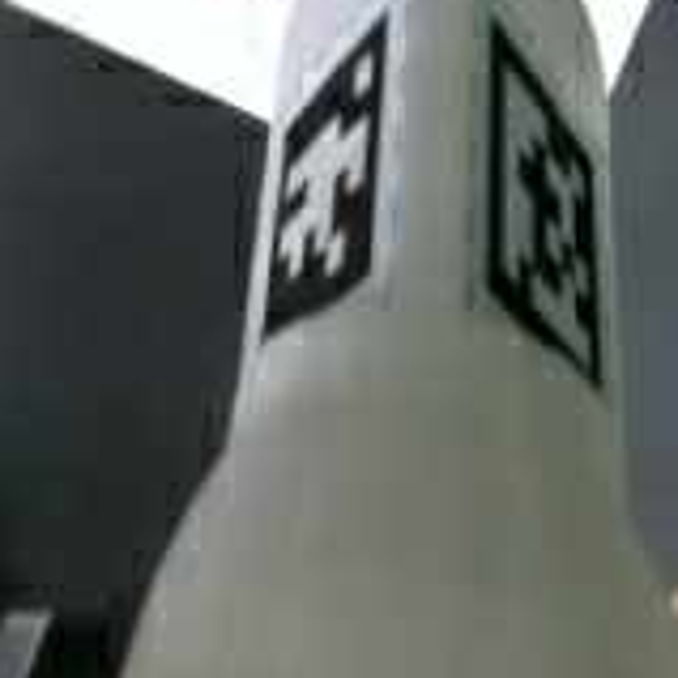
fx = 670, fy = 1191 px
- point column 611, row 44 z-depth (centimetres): 16
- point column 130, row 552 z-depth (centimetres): 34
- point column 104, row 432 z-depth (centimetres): 30
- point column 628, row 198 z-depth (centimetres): 23
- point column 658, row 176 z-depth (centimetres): 22
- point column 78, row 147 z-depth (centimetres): 23
